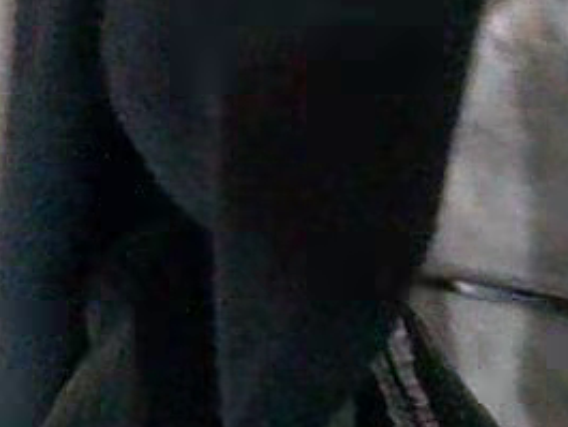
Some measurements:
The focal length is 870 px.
The distance between the lens and point (526, 267) is 86.1 centimeters.
As the crow flies, point (536, 267) to point (539, 303) is 3.6 centimeters.
Weighing point (80, 322) against point (442, 325) for camera distance, the nearer is point (80, 322).
The 3D distance between point (491, 322) and point (526, 267) comes to 6.7 centimeters.
Point (539, 303) sits 84.8 centimeters from the camera.
